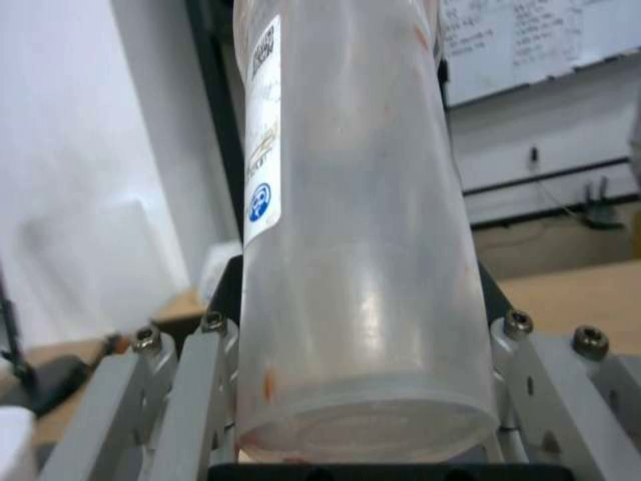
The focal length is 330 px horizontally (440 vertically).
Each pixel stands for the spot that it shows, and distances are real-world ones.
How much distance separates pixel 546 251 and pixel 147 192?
211.2cm

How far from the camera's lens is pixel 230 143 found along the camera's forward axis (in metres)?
0.691

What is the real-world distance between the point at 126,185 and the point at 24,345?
1.594 feet

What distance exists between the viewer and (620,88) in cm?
182.8

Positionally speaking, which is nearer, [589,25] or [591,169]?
[589,25]

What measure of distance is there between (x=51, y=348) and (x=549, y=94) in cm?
243.9

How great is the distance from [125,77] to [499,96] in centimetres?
203.8

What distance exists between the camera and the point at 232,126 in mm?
688

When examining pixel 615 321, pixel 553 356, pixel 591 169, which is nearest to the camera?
pixel 553 356

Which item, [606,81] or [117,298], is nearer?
[117,298]

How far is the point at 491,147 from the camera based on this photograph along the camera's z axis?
206.3 centimetres

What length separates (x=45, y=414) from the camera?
54.3 centimetres

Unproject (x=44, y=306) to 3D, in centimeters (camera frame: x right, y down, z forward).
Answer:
(-64.8, 11.4, 74.8)

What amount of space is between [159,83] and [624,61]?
2.354m

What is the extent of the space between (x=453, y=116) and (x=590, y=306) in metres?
1.793

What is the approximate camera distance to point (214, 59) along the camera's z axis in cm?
63.1

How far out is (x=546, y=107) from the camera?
1928 mm

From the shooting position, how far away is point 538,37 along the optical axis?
1.698 m

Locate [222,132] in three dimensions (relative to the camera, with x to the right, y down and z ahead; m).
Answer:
(-0.212, -0.172, 0.683)

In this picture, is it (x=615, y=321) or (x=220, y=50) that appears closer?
(x=615, y=321)

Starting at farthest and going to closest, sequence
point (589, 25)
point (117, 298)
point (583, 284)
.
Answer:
point (589, 25)
point (117, 298)
point (583, 284)

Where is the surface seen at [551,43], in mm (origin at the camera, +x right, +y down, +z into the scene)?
(1210, -786, 1696)

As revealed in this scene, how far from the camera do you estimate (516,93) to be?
193.5cm
